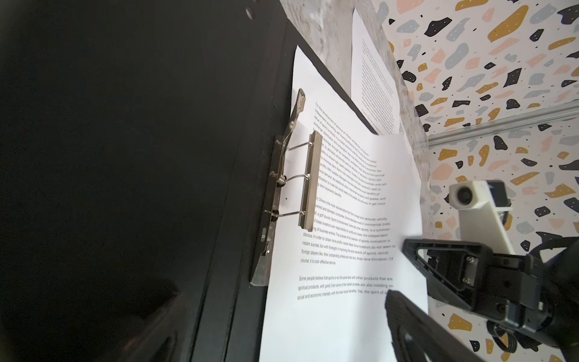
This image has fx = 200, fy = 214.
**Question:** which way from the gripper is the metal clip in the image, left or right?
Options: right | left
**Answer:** right

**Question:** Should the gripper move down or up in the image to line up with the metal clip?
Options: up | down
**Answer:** up

